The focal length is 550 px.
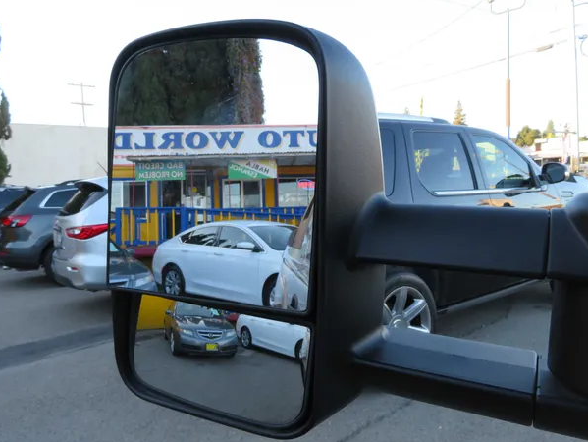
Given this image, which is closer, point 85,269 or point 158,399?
point 158,399

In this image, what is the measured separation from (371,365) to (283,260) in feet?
0.71

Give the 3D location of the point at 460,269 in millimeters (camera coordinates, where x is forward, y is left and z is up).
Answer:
(767, -229, -67)

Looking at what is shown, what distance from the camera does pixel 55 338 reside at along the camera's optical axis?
20.5 feet

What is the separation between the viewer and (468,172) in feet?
9.50

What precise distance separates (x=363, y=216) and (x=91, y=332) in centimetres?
628

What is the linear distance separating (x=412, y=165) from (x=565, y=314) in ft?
6.20

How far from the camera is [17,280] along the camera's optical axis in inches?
422

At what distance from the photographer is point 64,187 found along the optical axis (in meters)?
11.1

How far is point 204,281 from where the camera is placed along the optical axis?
0.93 meters

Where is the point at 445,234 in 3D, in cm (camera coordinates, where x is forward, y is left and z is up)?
(78, -21, -2)

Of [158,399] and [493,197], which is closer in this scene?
[158,399]

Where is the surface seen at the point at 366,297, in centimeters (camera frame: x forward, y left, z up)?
(88, -12, -12)

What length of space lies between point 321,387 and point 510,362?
29cm

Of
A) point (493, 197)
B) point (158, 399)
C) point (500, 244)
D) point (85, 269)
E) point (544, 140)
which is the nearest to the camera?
point (500, 244)

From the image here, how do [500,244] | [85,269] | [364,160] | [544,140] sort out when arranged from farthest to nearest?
1. [85,269]
2. [544,140]
3. [364,160]
4. [500,244]

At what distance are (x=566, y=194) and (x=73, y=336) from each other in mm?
5331

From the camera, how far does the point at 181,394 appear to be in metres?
1.05

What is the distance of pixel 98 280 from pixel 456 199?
206 inches

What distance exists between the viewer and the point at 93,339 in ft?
20.2

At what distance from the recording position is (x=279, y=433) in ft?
2.96

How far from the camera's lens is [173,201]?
3.16ft

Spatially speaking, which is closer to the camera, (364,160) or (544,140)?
(364,160)
